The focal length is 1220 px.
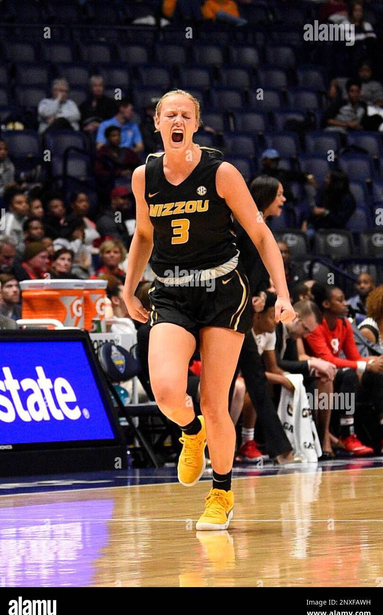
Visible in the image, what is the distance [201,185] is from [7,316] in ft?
15.4

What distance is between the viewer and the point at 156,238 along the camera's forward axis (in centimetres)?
518

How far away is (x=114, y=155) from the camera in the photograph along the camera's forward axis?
46.3ft

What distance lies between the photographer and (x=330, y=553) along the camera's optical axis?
425cm

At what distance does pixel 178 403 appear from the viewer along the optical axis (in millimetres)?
5002

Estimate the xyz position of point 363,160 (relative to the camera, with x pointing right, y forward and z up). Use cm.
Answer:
(230, 1627, 196)

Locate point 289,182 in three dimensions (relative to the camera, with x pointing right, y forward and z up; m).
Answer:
(1.21, 15.03, 1.54)

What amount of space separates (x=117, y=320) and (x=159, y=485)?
2.37m

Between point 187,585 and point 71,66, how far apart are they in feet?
42.0

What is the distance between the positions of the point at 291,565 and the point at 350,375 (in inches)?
264

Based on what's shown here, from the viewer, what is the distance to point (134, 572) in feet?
12.6

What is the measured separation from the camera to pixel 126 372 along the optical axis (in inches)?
357

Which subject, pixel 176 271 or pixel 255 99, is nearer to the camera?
pixel 176 271

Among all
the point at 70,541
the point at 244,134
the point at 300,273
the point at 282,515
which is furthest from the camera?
the point at 244,134

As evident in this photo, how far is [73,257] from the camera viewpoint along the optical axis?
37.9 feet

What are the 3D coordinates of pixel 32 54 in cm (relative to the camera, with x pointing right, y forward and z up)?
(-204, 1566, 326)

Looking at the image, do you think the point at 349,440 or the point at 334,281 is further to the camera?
the point at 334,281

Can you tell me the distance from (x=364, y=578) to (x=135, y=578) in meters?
0.69

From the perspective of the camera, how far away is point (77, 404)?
8377 mm

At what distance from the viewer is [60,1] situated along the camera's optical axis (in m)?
17.0

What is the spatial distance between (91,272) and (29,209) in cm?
95

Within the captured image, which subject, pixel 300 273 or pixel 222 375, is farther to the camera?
pixel 300 273

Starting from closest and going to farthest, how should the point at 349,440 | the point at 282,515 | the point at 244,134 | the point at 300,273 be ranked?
the point at 282,515 < the point at 349,440 < the point at 300,273 < the point at 244,134
